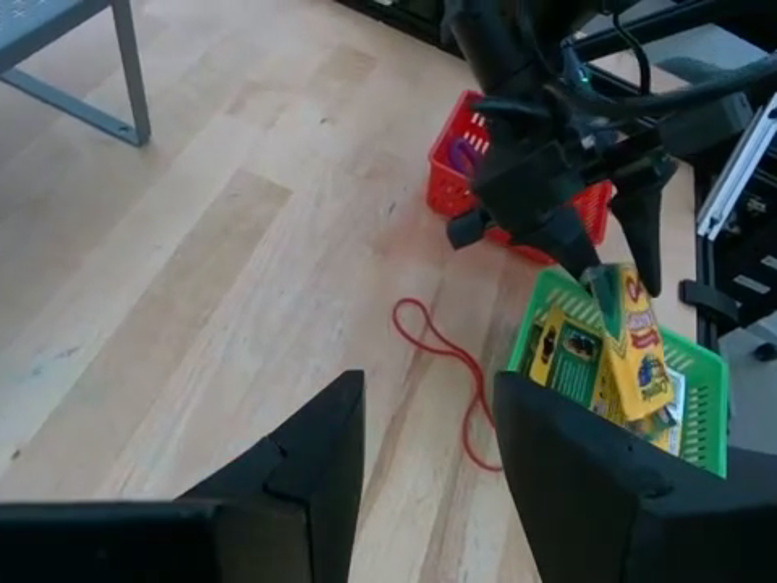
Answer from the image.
Input: Turning the photo upside down by spinning it 180 degrees, on which side would the green basket seen at x=693, y=361 appear, right or left? Return JSON.
Output: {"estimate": "left"}
Input: Suppose a toy car drives from the green basket seen at x=693, y=361 straight to the photo's left side. Does it have to cross the middle of the photo? Return JSON.
Output: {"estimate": "yes"}
